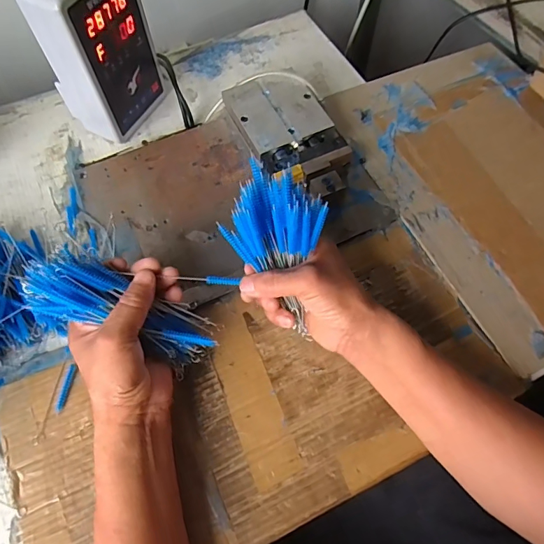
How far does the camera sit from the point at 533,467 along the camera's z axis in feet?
1.039

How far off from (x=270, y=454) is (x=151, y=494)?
0.105 m

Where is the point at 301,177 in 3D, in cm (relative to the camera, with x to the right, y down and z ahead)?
(3.2, -10.2, 46.4)

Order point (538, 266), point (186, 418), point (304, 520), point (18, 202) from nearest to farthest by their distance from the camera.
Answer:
point (304, 520) → point (186, 418) → point (538, 266) → point (18, 202)

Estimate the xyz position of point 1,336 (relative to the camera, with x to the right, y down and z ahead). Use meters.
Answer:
(-0.258, 0.062, 0.407)

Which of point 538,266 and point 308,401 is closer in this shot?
point 308,401

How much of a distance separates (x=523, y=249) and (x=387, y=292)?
0.529 ft

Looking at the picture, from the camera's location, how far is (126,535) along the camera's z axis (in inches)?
12.11

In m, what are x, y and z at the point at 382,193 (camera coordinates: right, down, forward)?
(0.128, -0.091, 0.494)

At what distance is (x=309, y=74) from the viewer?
0.612m

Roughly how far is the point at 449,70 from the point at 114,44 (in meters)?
0.459

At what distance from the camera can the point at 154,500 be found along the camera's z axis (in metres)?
0.325

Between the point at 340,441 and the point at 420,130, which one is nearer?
the point at 340,441

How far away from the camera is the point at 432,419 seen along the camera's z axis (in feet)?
1.160

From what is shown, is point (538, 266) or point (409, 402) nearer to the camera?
point (409, 402)

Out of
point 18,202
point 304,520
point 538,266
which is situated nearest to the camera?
point 304,520

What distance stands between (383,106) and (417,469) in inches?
17.59

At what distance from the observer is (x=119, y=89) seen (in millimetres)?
502

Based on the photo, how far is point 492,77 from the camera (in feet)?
2.005

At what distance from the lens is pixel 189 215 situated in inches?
19.15

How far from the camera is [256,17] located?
2.594ft

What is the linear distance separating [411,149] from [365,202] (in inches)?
4.21

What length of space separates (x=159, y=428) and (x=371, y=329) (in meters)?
0.195
